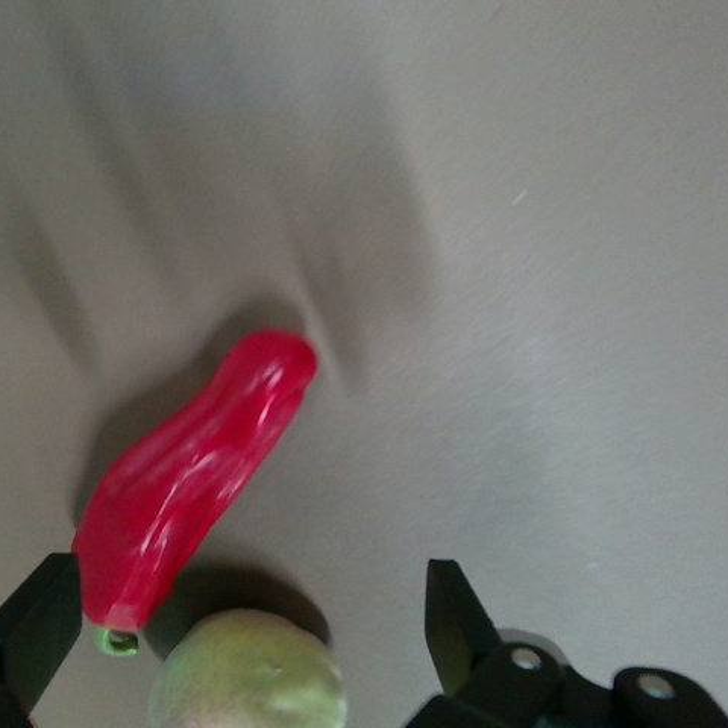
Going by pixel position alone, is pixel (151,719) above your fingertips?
no
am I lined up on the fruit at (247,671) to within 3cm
no
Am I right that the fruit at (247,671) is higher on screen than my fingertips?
no
